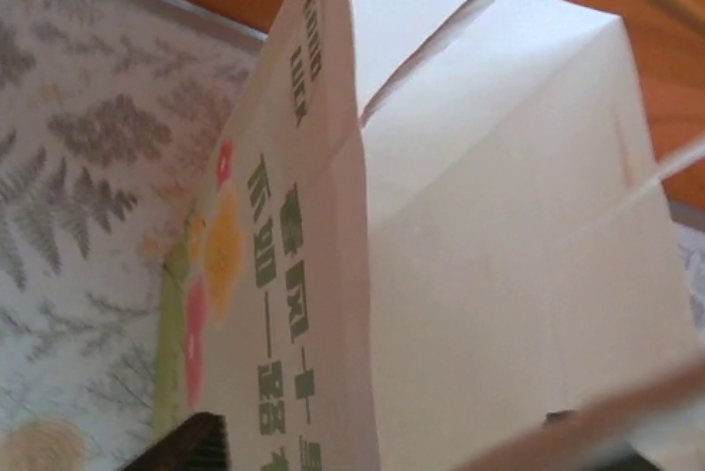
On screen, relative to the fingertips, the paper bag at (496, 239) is higher.
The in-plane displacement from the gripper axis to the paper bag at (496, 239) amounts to 49 mm to the right and 31 mm down.
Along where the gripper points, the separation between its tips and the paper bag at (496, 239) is 144 mm.
